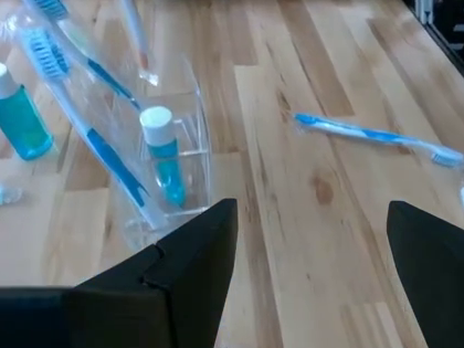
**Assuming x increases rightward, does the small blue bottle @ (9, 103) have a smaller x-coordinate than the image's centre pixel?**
Yes.

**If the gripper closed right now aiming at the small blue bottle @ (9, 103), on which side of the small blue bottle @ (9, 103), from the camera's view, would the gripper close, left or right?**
Right.

